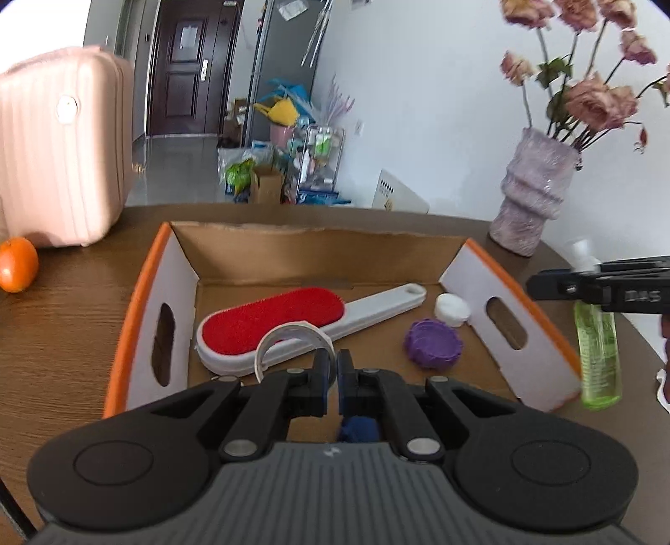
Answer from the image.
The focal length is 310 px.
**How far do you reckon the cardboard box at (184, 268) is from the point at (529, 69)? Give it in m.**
0.60

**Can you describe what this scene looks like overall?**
A dark gripper reaches over a brown wooden tabletop towards an open box holding a few small household items. Other things, including a vase of flowers, stand around the box. Behind the table, a room with pale walls leads back to a dark door.

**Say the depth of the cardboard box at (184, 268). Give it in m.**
0.26

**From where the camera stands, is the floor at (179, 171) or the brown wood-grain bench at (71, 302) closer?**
brown wood-grain bench

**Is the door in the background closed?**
Yes, it looks closed.

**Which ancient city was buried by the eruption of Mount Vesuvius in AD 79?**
Pompeii.

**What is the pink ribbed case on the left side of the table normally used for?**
Carrying belongings when travelling.

